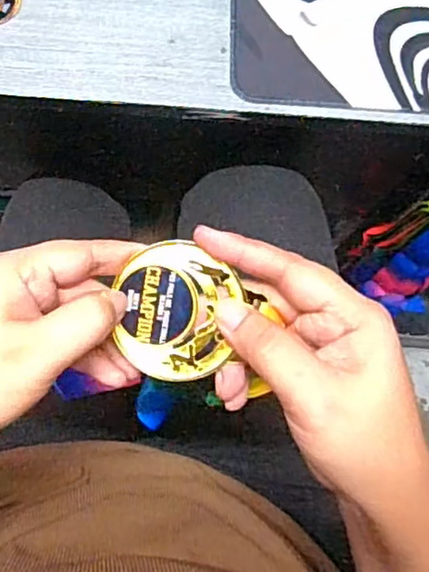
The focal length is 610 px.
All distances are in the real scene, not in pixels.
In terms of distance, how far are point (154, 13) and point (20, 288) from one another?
318mm

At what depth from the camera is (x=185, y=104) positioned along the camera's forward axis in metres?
0.451

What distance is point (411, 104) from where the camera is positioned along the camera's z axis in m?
0.469

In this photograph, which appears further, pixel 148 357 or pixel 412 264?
pixel 412 264

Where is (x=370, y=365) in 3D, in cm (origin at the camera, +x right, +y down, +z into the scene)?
(6.3, 3.1, 27.1)

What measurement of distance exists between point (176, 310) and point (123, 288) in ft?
0.090

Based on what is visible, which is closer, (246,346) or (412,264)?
(246,346)

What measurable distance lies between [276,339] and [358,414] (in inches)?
1.69

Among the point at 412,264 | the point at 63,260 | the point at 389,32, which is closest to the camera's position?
the point at 63,260

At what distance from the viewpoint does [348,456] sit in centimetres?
26.8

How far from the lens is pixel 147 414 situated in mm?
417

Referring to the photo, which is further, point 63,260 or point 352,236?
point 352,236

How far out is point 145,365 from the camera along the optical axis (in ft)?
0.958

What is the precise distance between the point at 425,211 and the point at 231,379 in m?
0.390

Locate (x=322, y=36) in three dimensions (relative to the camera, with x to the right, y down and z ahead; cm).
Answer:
(8.6, -20.1, 48.1)

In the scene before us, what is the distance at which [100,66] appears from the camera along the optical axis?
451 millimetres

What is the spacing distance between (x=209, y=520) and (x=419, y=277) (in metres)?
0.399

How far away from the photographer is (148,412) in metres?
0.417

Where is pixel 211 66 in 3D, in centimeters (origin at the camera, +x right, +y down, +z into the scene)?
(-0.2, -17.4, 46.2)

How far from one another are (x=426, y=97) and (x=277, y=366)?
0.306 m

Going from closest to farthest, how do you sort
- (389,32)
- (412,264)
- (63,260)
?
(63,260) < (389,32) < (412,264)

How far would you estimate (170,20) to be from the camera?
1.558 ft

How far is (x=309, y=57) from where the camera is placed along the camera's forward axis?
475 mm
